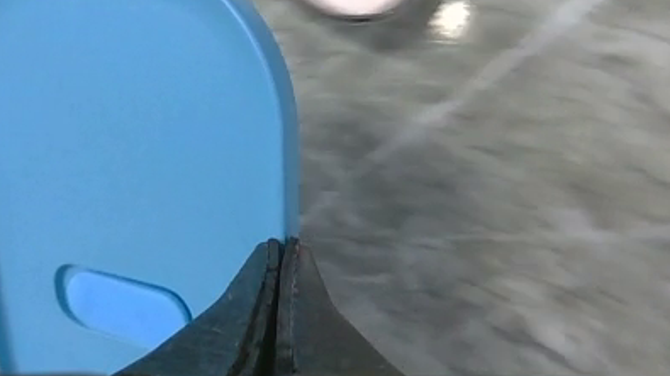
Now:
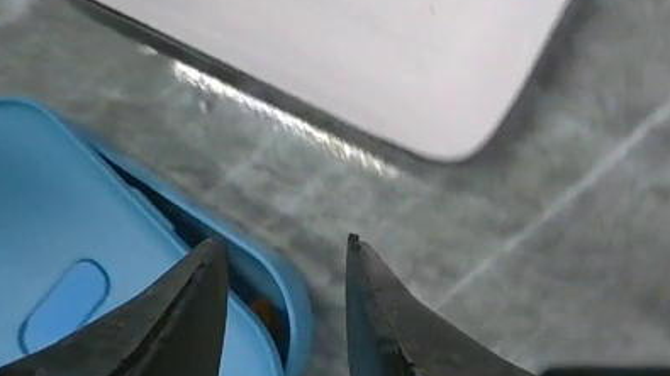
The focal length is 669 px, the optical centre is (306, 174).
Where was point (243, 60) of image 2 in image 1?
out of view
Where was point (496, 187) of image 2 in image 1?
[426, 48]
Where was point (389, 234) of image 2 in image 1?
[310, 96]
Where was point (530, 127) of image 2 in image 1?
out of view
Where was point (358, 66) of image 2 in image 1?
out of view
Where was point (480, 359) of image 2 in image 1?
on the gripper
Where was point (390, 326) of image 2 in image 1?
on the gripper
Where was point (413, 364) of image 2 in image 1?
on the gripper
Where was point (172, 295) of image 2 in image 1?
on the gripper
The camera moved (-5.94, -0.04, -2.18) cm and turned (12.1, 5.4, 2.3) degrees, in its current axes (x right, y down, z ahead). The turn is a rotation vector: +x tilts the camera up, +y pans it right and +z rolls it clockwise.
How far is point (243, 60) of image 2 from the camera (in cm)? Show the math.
Match in image 1: out of view, so can't triangulate
Estimated depth: about 28.5 cm
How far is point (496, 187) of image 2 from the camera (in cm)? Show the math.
Match in image 1: (426, 48)
Lens distortion: small
Corrected for the turn = (426, 48) rotated by (-12.1, -5.4, -2.3) degrees = (358, 188)
Parallax in x = 358 - 496 = -138 px
Pixels from centre = 358 - 306 = 52 px
Depth = (focal length * move right - pixels from centre * move ahead) / parallax = (669 * (-5.94) - 52 * (-2.18)) / (-138) = (-3973.86 - (-113.36)) / (-138) = -3860.5 / (-138) = 28.0 cm
